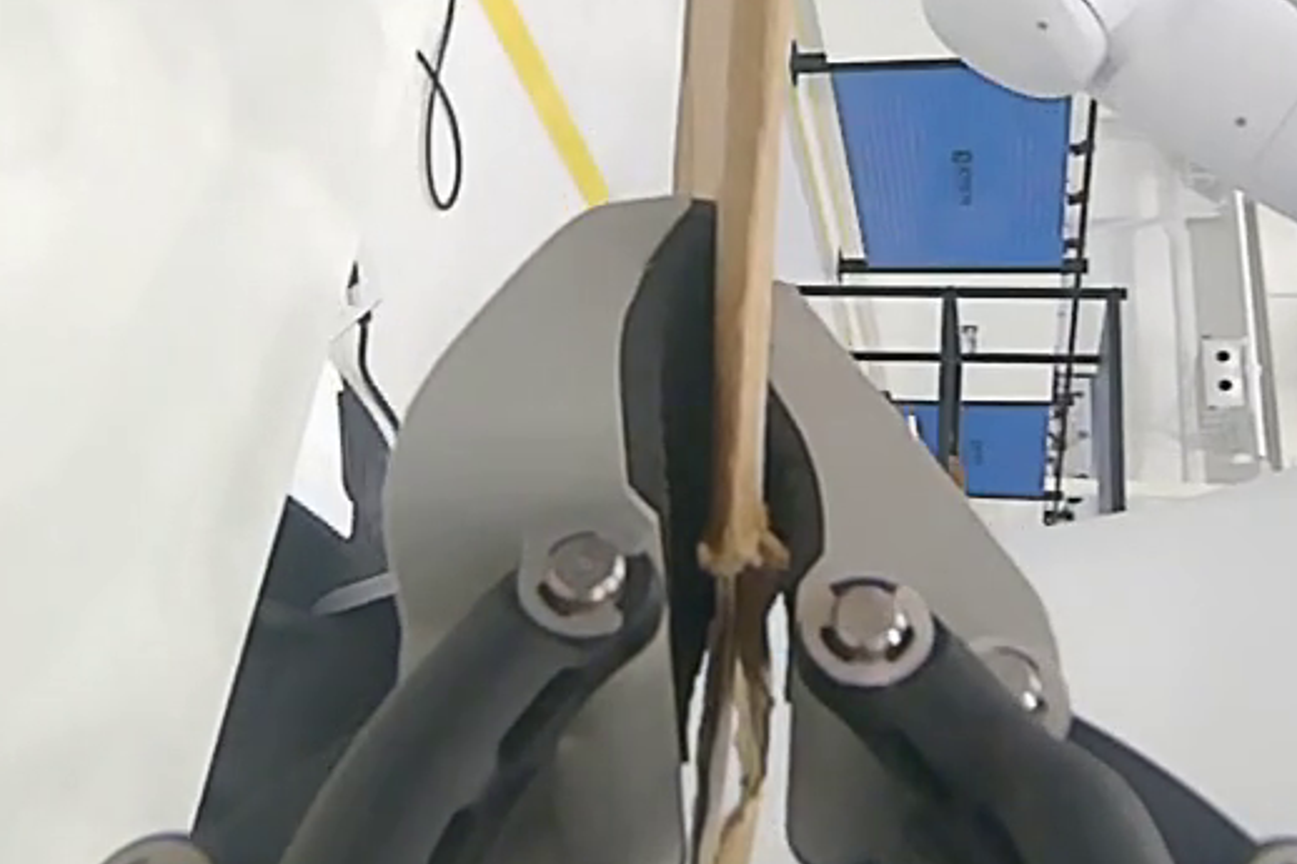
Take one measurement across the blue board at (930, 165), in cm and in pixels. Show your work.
Physical span ≈ 77.3 cm
Edge pixels: (850, 164), (1065, 169)
Span in the image = √((1065 - 850)² + (169 - 164)²) = 215 px
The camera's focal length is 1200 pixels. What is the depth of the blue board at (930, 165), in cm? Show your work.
Depth = focal length × physical span / span in the image = 1200 × 77.3 / 215 = 431.4 cm
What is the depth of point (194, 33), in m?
0.41
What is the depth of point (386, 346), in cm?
171.8
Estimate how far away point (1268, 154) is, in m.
0.56
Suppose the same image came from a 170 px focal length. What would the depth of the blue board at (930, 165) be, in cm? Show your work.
Depth = focal length × physical span / span in the image = 170 × 77.3 / 215 = 61.1 cm
